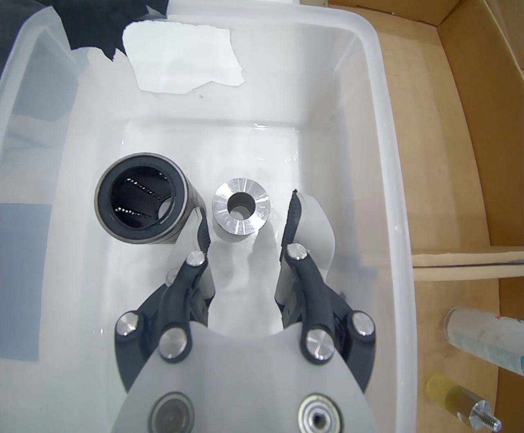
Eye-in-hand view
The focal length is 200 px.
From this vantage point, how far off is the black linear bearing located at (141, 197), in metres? about 0.135 m
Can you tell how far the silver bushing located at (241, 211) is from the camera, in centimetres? about 14.1 cm
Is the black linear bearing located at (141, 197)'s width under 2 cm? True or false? false
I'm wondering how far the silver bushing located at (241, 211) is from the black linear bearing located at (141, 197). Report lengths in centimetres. about 7.0 cm
